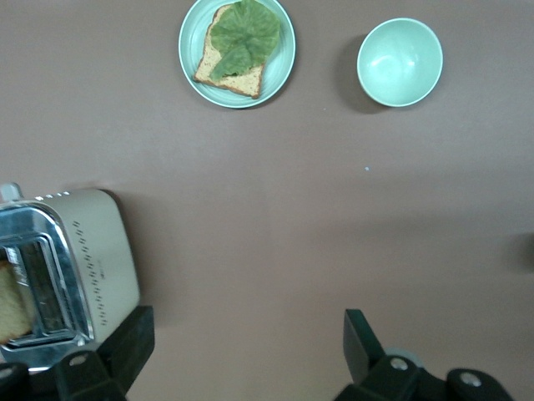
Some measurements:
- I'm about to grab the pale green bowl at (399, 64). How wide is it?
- Around 135 mm.
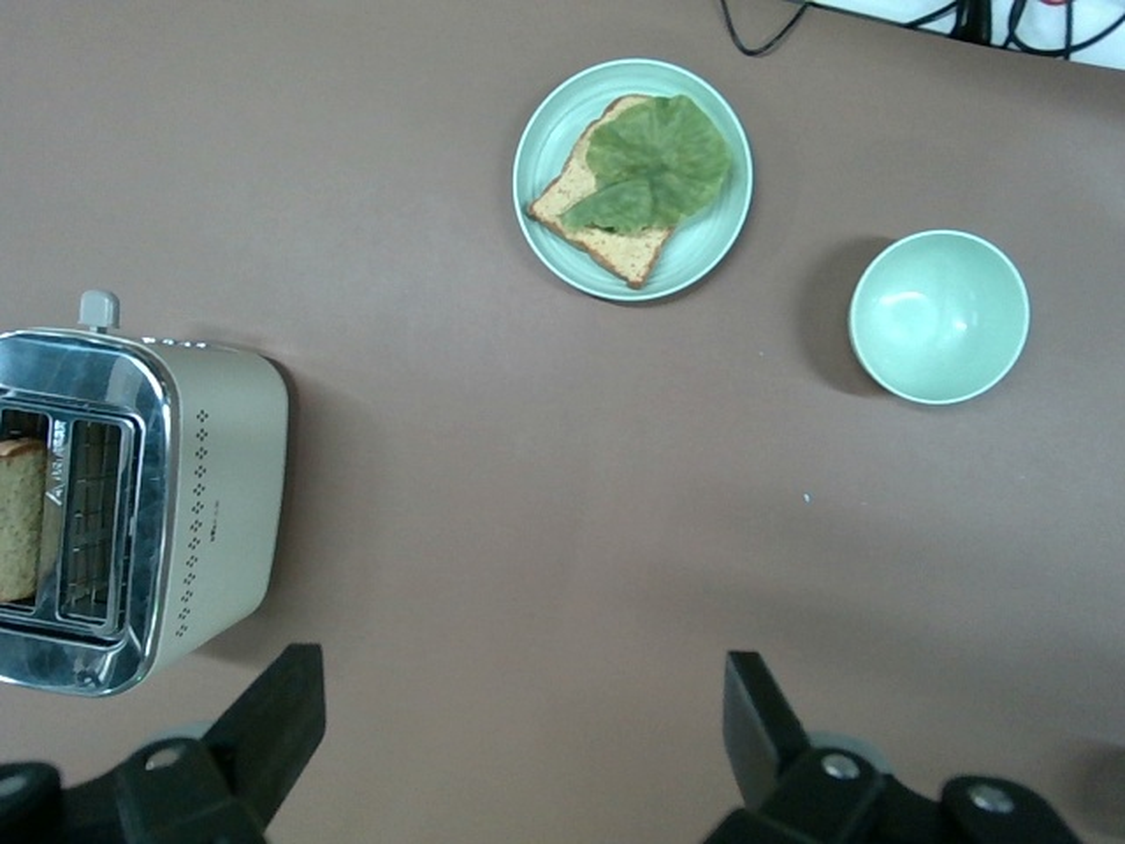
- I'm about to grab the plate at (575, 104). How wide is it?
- Around 200 mm.
